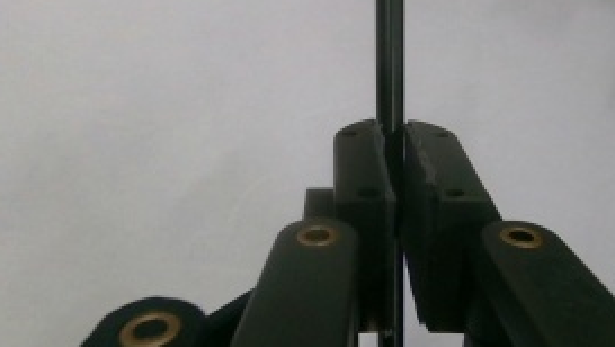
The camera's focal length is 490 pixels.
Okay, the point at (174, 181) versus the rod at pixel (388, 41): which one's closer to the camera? rod at pixel (388, 41)
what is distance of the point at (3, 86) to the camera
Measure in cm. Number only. 21.3
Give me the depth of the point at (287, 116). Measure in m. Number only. 0.219
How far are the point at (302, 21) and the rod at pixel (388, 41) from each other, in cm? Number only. 16.0
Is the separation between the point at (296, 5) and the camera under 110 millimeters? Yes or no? no
